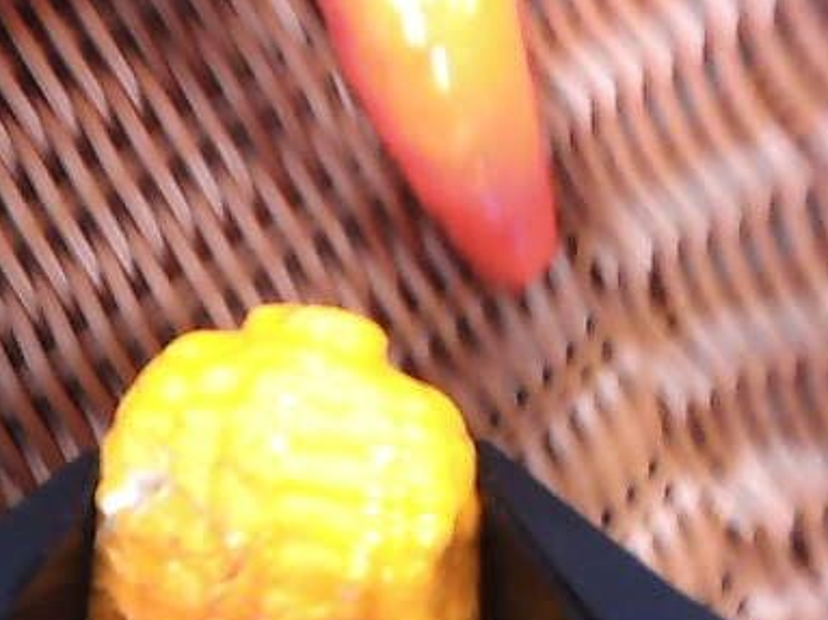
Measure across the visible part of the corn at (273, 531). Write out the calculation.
Actual size ~ 3.8 cm
Edge pixels: (98, 528), (476, 535)
Size in pixels = sqrt((476 - 98)**2 + (535 - 528)**2) = 378 px
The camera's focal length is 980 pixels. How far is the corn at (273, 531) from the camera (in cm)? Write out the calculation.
Depth = focal length * actual size / size in pixels = 980 * 3.8 / 378 = 9.9 cm
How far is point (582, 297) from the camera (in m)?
0.152
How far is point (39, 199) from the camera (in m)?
0.152
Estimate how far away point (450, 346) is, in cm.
15.1
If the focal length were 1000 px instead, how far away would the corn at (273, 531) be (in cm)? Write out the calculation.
Depth = focal length * actual size / size in pixels = 1000 * 3.8 / 378 = 10.1 cm
